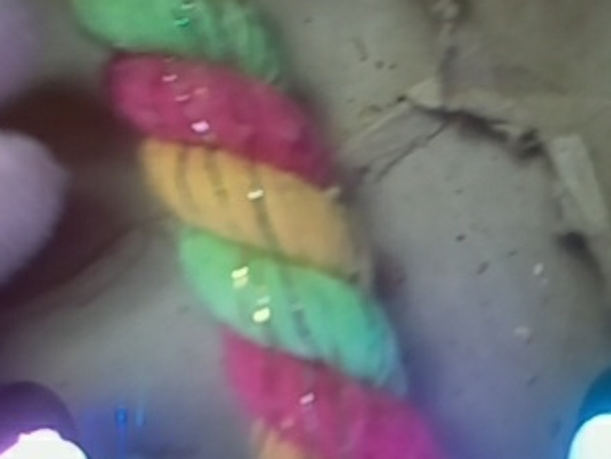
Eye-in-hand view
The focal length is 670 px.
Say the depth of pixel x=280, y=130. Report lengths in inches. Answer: It's 2.6 in away.
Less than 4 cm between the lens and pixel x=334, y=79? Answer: no
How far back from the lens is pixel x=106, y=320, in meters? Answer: 0.078 m from the camera.
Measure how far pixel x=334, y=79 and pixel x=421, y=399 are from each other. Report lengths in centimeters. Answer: The distance is about 3.8 cm.
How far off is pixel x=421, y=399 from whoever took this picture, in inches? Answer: Around 3.0 in.
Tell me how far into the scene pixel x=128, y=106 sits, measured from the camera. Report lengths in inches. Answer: About 2.7 in.
